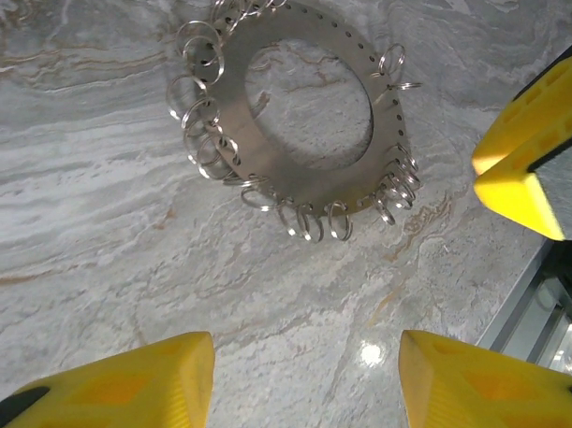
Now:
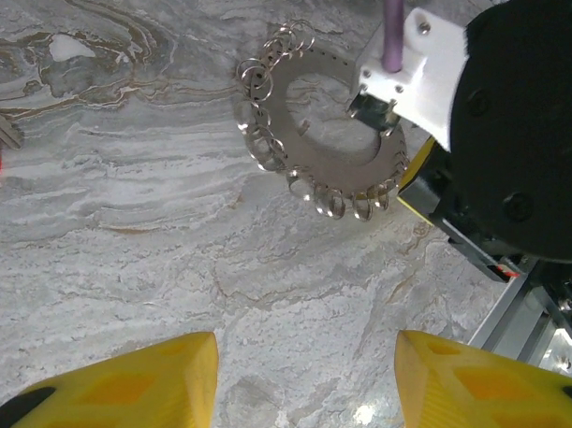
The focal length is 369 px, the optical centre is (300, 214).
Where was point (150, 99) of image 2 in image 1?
[32, 82]
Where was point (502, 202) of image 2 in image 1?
moved
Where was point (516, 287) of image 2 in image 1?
[526, 281]
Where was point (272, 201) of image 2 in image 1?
[217, 211]
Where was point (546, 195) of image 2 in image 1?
moved
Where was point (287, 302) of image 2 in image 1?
[237, 345]
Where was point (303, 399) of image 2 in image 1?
out of view
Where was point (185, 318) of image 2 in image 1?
hidden
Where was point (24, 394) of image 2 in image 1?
on the gripper
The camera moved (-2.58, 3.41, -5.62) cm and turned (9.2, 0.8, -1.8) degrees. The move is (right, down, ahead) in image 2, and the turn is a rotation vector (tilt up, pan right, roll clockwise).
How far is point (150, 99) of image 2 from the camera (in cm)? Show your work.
Match in image 1: (32, 82)
Lens distortion: small
Without the rotation = (32, 82) rotated by (-9.2, -0.8, 1.8) degrees = (39, 137)
Disparity in x = 39 - 150 = -111 px
Pixels from centre = 39 - 300 = -261 px
Depth = (focal length × move right - pixels from centre × move ahead) / disparity = (369 × (-2.58) - (-261) × (-5.62)) / (-111) = (-952.02 - 1466.82) / (-111) = -2418.84 / (-111) = 21.8 cm
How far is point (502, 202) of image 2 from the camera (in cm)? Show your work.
Match in image 1: it moved, so can't triangulate
Estimated depth ≈ 8.4 cm
